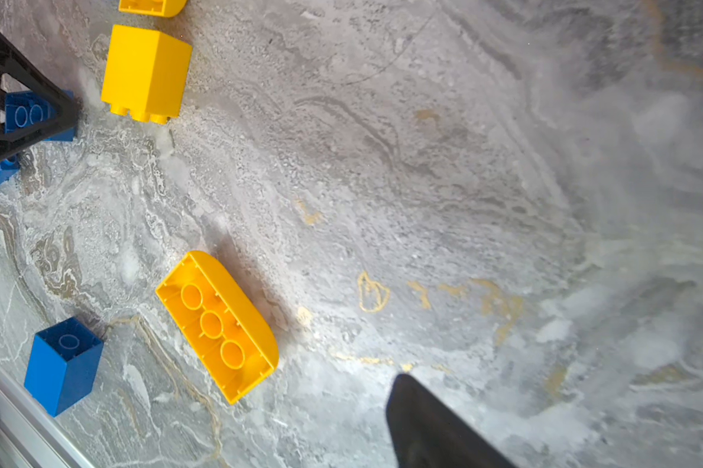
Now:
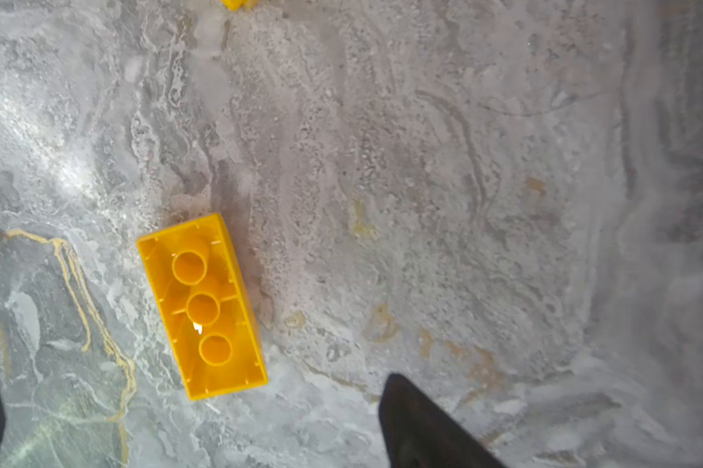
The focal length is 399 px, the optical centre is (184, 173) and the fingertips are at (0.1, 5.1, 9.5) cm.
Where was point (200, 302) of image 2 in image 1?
[209, 320]
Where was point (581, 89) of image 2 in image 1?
[411, 28]
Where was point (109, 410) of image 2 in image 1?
[209, 447]
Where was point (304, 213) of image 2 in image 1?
[267, 225]
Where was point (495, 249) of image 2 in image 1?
[428, 182]
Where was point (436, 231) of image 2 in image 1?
[369, 192]
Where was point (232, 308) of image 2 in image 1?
[230, 316]
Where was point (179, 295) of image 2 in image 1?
[195, 320]
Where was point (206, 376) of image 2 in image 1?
[234, 379]
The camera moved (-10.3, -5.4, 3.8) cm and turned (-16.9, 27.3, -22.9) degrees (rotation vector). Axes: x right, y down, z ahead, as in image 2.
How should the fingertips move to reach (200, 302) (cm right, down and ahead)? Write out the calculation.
In image 1: (209, 320)
Lens distortion: small
Without the rotation = (209, 320) rotated by (16.9, -27.3, 22.9) degrees = (-24, 165)
Disparity in x = -24 - 200 = -224 px
Pixels from centre = -24 - 184 = -208 px
Depth = (focal length * move right - pixels from centre * move ahead) / disparity = (399 * (-10.3) - (-208) * 3.8) / (-224) = (-4109.7 - (-790.4)) / (-224) = -3319.3 / (-224) = 14.8 cm
Right of the camera ≈ 0.6 cm
Down from the camera ≈ 4.5 cm
Offset = (right, down, depth) - fingertips = (0.6, 4.5, 14.8) - (0.1, 5.1, 9.5) = (0.5, -0.6, 5.3) cm
Would the fingertips close on that exact spot? no
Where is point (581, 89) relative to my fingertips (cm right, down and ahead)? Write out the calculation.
In image 1: (411, 28)
Lens distortion: small
Without the rotation = (411, 28) rotated by (16.9, -27.3, 22.9) degrees = (273, -19)
Disparity in x = 273 - 581 = -308 px
Pixels from centre = 273 - 184 = 89 px
Depth = (focal length * move right - pixels from centre * move ahead) / disparity = (399 * (-10.3) - 89 * 3.8) / (-308) = (-4109.7 - 338.2) / (-308) = -4447.9 / (-308) = 14.4 cm
Right of the camera ≈ 14.4 cm
Down from the camera ≈ -2.8 cm
Offset = (right, down, depth) - fingertips = (14.4, -2.8, 14.4) - (0.1, 5.1, 9.5) = (14.3, -7.9, 4.9) cm
Would the fingertips close on that exact spot? no
